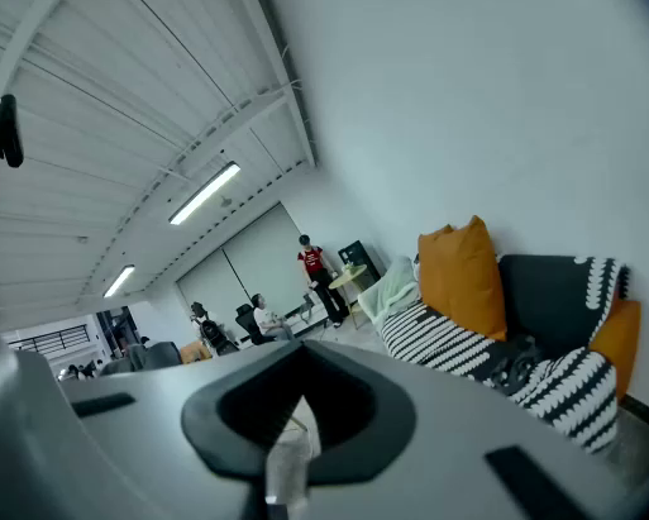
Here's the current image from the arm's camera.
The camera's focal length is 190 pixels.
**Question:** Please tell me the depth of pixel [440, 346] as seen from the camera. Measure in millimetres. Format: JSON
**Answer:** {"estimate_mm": 738}

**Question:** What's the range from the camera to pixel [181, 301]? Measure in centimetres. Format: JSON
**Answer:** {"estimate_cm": 300.1}

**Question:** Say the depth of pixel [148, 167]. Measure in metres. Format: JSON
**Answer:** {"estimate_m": 1.229}

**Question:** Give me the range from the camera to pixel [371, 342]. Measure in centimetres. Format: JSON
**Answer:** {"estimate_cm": 182.1}

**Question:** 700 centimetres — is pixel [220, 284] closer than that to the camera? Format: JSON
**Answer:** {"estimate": true}

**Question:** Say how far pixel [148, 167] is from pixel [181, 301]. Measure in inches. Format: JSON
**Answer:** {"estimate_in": 103.6}

